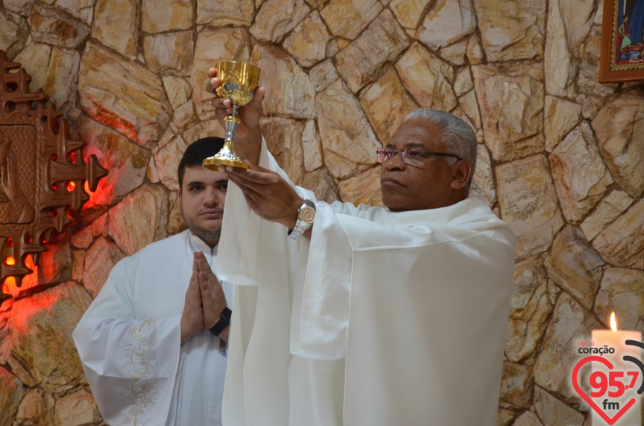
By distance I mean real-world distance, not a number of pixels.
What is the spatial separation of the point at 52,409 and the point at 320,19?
2.90 meters

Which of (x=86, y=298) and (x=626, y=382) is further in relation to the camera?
(x=86, y=298)

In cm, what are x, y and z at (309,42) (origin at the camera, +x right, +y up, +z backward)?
(-7, 103, -492)

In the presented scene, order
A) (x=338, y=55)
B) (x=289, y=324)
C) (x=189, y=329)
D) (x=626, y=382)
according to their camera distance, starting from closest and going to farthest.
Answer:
(x=626, y=382) → (x=289, y=324) → (x=189, y=329) → (x=338, y=55)

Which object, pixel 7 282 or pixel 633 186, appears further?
pixel 7 282

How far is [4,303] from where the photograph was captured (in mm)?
5200

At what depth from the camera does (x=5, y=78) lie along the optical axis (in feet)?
17.1

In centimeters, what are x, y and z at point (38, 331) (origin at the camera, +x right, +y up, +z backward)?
(-177, -74, -507)

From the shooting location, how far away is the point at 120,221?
5.10 meters

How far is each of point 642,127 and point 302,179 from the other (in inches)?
74.2

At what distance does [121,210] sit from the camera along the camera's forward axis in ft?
16.7

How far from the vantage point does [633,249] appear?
4106 mm

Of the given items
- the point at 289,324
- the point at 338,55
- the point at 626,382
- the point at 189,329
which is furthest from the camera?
the point at 338,55

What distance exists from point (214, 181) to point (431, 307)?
187cm

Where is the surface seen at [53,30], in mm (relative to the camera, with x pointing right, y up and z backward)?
(-1761, 1192, -5333)

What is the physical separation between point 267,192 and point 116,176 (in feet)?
9.16

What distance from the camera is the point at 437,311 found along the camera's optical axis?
2935 millimetres

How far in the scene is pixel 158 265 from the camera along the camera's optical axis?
14.6 feet

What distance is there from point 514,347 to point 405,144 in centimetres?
146

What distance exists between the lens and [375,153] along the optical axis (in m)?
4.67

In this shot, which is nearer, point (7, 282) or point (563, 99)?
point (563, 99)

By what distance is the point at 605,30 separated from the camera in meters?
4.19

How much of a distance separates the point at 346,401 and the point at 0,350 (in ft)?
10.4
